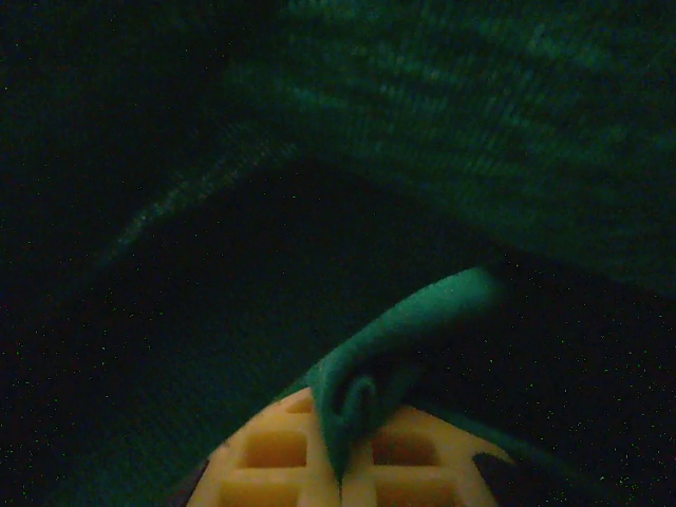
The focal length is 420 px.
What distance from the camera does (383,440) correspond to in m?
0.071

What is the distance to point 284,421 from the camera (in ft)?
0.245

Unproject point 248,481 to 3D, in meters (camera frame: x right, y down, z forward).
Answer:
(-0.012, 0.032, 0.059)

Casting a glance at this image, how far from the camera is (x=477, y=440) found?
68 mm

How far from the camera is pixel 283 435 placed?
0.072m

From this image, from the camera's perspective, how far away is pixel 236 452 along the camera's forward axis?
0.216ft

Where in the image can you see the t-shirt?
[423, 317]

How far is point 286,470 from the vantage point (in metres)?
0.060

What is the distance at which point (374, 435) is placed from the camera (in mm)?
71

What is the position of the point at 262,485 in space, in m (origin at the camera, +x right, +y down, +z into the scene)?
(-0.010, 0.033, 0.059)

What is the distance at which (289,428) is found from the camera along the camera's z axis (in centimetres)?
7.3

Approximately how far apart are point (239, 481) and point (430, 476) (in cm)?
2.7

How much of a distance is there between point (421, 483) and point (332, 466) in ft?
0.043
